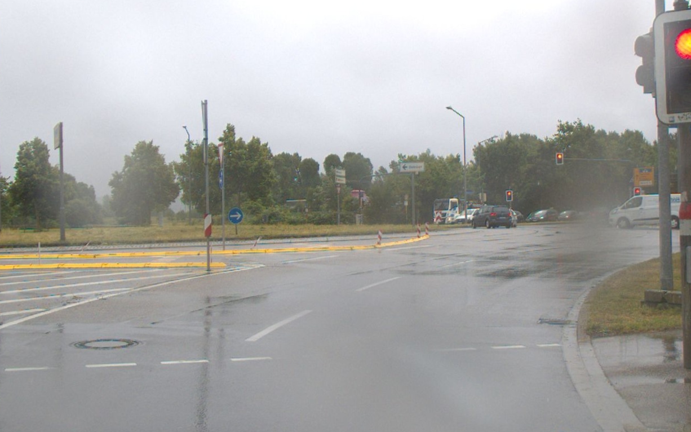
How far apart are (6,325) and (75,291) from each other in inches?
184

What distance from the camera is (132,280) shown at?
18.2 m

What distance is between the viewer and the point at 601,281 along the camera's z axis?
16808mm

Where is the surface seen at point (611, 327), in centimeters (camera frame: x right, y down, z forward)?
(320, 128, 1090)

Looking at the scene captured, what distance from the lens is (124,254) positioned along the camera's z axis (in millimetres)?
26295

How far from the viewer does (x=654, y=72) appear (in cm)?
827

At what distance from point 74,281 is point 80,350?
8705 millimetres

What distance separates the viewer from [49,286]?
17131mm

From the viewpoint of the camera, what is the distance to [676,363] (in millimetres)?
8574

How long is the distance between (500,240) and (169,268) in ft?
49.6

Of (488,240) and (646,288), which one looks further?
(488,240)

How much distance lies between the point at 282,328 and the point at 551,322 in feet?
12.0

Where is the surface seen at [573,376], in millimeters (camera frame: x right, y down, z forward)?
(2128, 1428, 8463)

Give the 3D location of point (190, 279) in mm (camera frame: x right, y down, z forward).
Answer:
(-3112, 1214, 18402)

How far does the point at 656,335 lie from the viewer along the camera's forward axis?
10.9m

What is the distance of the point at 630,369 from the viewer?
8.53 metres

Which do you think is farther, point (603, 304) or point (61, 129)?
point (61, 129)

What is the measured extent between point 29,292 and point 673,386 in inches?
457

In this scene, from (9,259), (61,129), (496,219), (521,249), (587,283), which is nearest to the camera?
(587,283)

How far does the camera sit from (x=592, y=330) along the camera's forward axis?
35.9 feet

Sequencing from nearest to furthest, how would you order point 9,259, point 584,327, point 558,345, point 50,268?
point 558,345
point 584,327
point 50,268
point 9,259

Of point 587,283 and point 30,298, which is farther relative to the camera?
point 587,283

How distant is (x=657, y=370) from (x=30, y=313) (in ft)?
28.3
